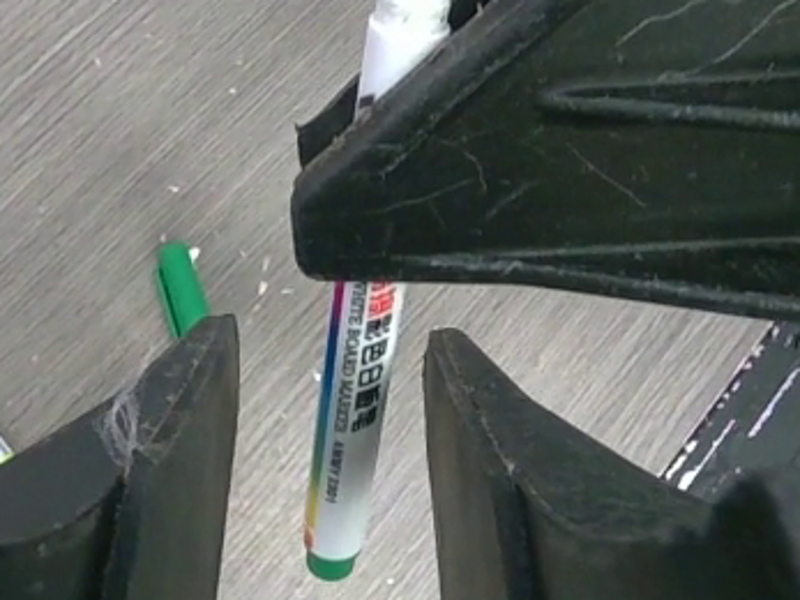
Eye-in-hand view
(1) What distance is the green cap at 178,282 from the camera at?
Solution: 31.9 centimeters.
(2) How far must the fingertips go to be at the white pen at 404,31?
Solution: 6.1 centimeters.
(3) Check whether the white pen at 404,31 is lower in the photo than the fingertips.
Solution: No.
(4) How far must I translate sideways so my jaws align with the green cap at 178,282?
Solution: Left by 5.3 centimeters.
